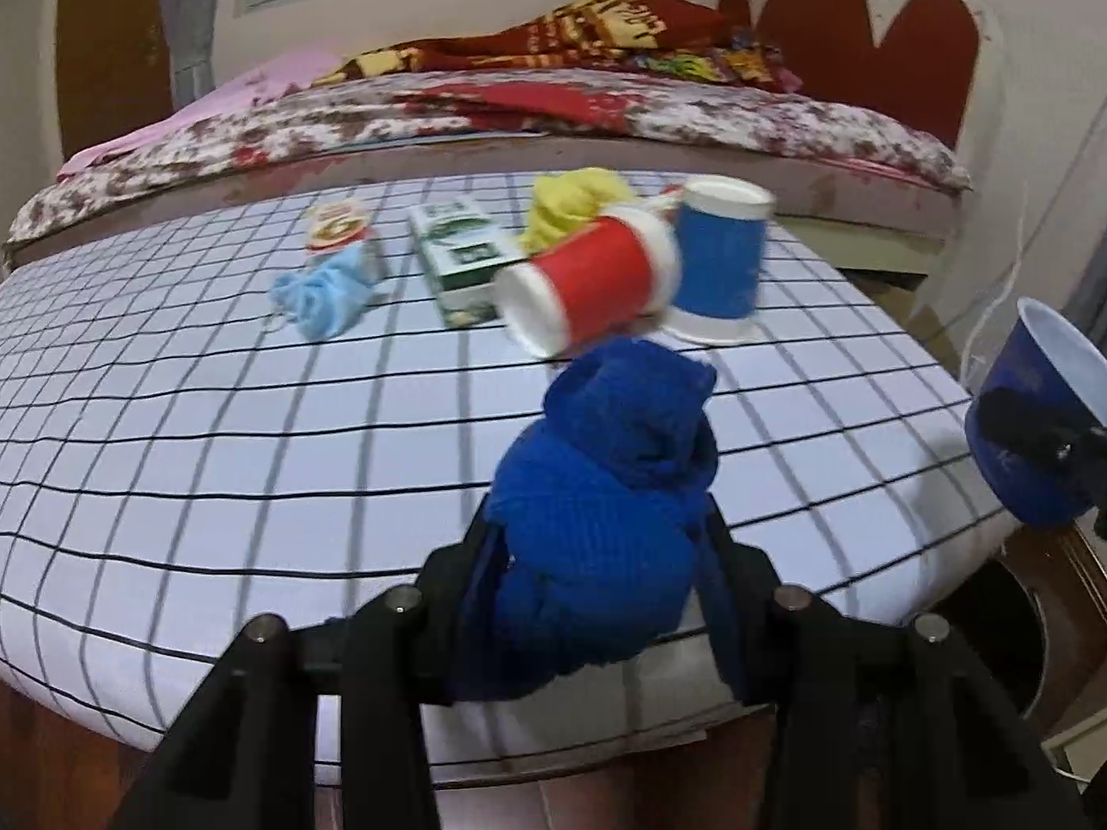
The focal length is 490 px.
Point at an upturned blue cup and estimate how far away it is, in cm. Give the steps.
Pixel: (722, 266)
Edge pixels: (679, 255), (760, 267)
Apparent span = sqrt((760 - 679)^2 + (267 - 255)^2) = 82 px
Actual span ≈ 4.5 cm
Distance = focal length * actual span / apparent span = 490 * 4.5 / 82 = 26.9 cm
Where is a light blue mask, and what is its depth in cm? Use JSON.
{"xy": [328, 298], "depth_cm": 25.4}
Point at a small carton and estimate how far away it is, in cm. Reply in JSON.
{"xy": [340, 227], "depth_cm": 31.0}
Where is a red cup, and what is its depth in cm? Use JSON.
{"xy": [594, 282], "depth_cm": 23.1}
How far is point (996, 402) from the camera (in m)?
0.113
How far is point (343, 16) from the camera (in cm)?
132.9
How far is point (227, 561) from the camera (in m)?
0.140
